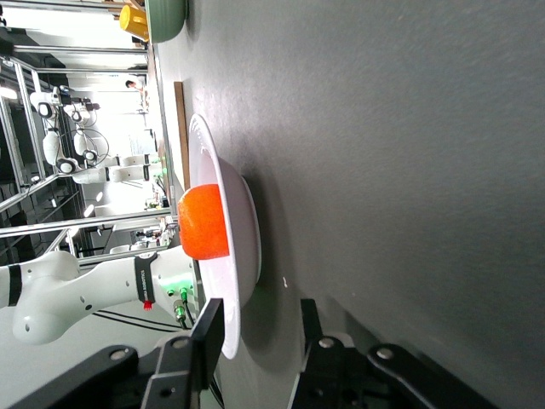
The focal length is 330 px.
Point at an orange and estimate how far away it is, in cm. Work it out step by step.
Location: (205, 223)
Edge pixels: (196, 186), (207, 259)
Apparent size = sqrt((207 - 196)^2 + (259 - 186)^2) = 74 px
Physical size: about 6.1 cm
Distance = focal length * physical size / apparent size = 330 * 6.1 / 74 = 27.2 cm
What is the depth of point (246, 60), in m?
0.244
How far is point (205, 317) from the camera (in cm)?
14.1
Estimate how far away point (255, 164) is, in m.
0.255
